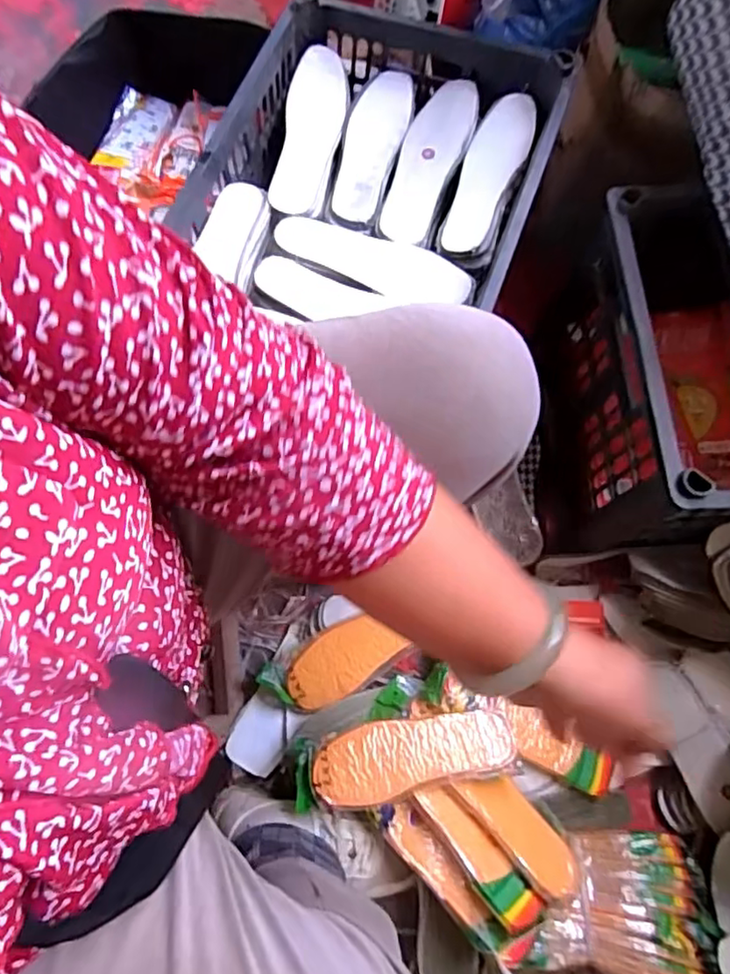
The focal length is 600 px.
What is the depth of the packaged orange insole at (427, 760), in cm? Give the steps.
Endpoints: (312, 782), (508, 727)
Physical span ≈ 20.8 cm
Apparent span = √((508 - 312)² + (782 - 727)²) = 204 px
Depth = focal length · physical span / apparent span = 600 · 20.8 / 204 = 61.2 cm
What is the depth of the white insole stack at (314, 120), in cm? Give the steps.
Endpoints: (328, 46), (285, 216)
Physical span ≈ 21.3 cm
Apparent span = √((328 - 285)² + (216 - 46)²) = 175 px
Depth = focal length · physical span / apparent span = 600 · 21.3 / 175 = 73.0 cm
